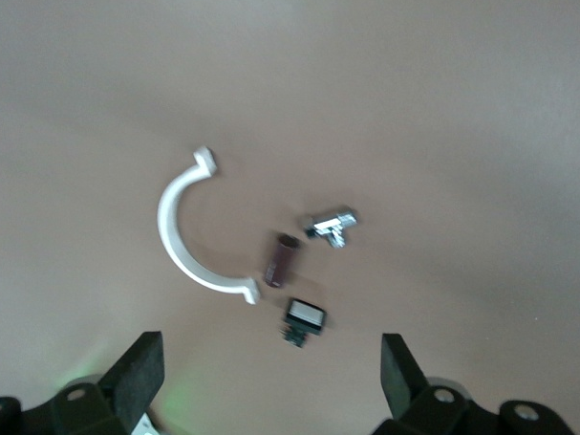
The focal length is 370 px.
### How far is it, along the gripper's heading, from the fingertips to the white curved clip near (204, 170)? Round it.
27 centimeters.

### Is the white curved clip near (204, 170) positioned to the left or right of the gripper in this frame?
Left.

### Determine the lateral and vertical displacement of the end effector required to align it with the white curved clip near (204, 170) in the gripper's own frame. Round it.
Left: 9 centimeters; up: 9 centimeters.

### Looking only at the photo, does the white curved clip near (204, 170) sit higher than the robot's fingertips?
Yes.

